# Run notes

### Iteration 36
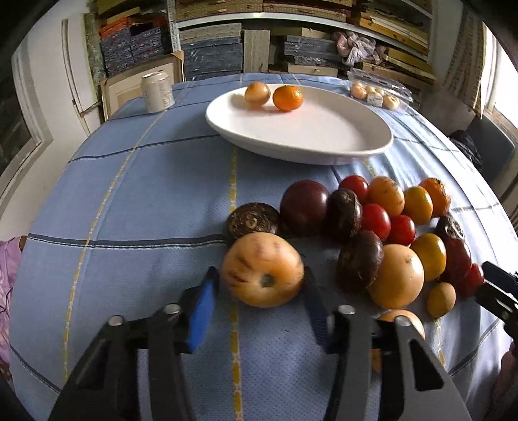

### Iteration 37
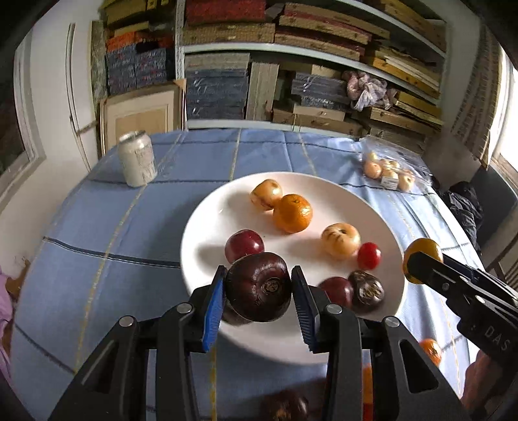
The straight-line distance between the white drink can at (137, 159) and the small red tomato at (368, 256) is 356 millimetres.
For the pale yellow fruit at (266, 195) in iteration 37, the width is 40 millimetres.
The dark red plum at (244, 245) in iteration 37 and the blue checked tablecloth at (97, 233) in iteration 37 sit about 226 millimetres from each other.
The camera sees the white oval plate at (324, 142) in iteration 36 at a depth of 227 millimetres.
